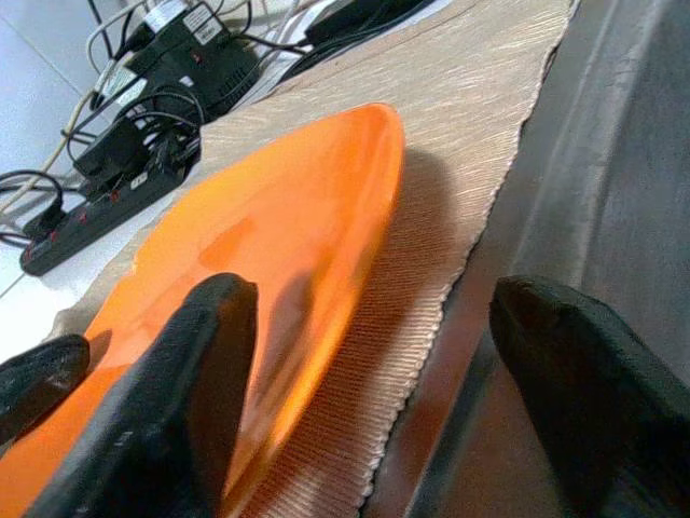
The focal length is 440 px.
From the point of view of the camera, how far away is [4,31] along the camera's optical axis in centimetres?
57.8

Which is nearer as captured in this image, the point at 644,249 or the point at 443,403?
the point at 443,403

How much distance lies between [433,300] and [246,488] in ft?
0.210

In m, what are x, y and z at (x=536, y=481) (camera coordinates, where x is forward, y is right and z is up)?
(0.078, 0.035, -0.042)

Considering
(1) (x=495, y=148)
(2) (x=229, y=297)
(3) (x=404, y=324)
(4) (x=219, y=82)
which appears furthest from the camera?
(4) (x=219, y=82)

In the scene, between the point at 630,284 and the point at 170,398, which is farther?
the point at 630,284

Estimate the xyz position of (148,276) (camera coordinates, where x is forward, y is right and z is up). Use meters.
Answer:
(0.250, -0.115, -0.014)

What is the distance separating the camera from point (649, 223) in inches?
5.54

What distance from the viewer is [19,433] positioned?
199 mm

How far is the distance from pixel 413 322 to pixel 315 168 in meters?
0.097

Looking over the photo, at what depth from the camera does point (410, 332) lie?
0.368 feet

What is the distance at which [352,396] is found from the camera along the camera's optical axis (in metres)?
0.106

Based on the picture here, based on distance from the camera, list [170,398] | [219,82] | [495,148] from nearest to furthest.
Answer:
[170,398], [495,148], [219,82]

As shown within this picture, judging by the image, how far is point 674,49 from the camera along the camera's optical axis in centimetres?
17.5

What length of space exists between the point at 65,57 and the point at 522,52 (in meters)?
0.674

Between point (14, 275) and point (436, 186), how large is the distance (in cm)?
65.8

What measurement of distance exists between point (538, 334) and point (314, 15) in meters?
0.490

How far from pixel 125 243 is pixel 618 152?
402 mm

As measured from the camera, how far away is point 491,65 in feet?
0.679

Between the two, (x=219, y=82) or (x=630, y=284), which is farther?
(x=219, y=82)

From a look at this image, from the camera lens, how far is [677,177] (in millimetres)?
164

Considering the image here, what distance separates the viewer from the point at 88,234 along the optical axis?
19.12 inches

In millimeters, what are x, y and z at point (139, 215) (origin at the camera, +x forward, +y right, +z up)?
(453, -217, 39)
